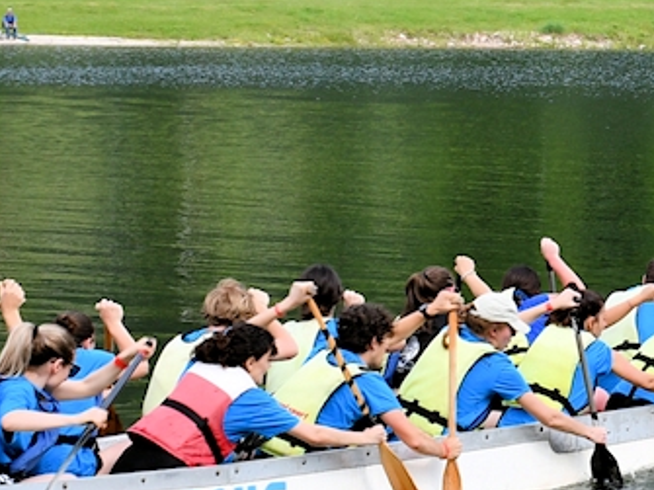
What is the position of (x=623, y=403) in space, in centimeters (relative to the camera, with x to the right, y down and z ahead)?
(257, 137, 1664)

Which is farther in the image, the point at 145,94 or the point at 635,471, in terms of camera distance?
the point at 145,94

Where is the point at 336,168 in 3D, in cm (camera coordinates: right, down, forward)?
(18, -143, 3633)

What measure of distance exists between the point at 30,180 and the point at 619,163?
12.6 metres

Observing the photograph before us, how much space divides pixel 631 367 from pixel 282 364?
2.99 metres

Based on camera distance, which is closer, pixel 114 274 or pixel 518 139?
pixel 114 274

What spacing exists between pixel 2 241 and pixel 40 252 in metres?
1.19

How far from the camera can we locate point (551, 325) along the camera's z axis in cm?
1560

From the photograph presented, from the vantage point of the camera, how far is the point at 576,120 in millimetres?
48811

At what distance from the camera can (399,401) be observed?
1487 centimetres

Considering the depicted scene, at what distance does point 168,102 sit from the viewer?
49406 mm

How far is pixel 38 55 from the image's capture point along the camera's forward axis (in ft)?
211

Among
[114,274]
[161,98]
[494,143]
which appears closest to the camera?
[114,274]

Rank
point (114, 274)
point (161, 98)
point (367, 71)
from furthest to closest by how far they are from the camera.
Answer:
point (367, 71) → point (161, 98) → point (114, 274)

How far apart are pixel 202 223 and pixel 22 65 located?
106 feet

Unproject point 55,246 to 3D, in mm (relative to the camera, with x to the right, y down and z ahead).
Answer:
(-3676, 24, 26450)

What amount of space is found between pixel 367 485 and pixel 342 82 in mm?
43840

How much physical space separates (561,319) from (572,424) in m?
0.87

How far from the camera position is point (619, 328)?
17.1 m

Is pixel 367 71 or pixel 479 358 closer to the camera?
pixel 479 358

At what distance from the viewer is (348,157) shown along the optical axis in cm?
3844

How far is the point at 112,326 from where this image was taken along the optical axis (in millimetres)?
14964

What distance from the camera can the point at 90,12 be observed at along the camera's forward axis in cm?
7568
